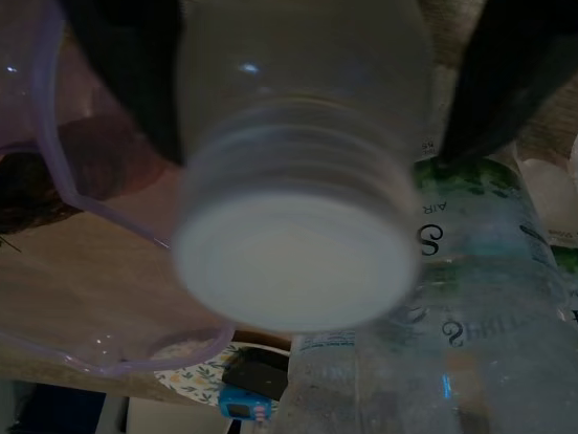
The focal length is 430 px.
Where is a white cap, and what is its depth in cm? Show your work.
Location: (295, 259)
Edge pixels: (175, 259), (419, 259)
Size in pixels = 419 - 175 = 244 px
Real size: about 4.1 cm
Depth = focal length * real size / size in pixels = 430 * 4.1 / 244 = 7.2 cm
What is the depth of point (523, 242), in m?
0.115
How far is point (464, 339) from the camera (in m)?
0.100
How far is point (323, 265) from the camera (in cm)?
7.0
